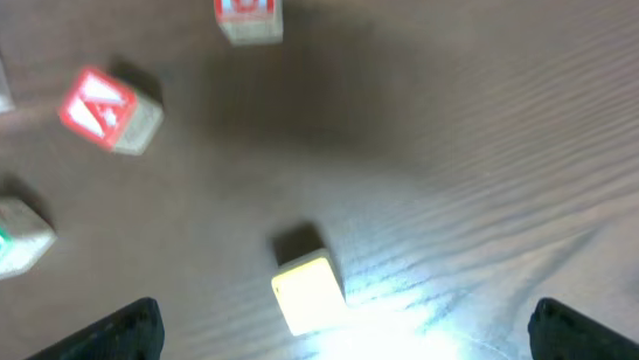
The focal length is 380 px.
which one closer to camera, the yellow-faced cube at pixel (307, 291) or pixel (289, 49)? the yellow-faced cube at pixel (307, 291)
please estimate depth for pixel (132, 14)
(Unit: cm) 22.4 centimeters
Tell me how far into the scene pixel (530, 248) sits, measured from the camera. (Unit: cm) 21.5 centimeters
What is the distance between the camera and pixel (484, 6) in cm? 21.8 centimeters
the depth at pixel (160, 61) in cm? 22.3 centimeters
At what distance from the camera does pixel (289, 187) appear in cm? 22.0 centimeters
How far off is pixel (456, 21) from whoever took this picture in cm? 21.8 centimeters
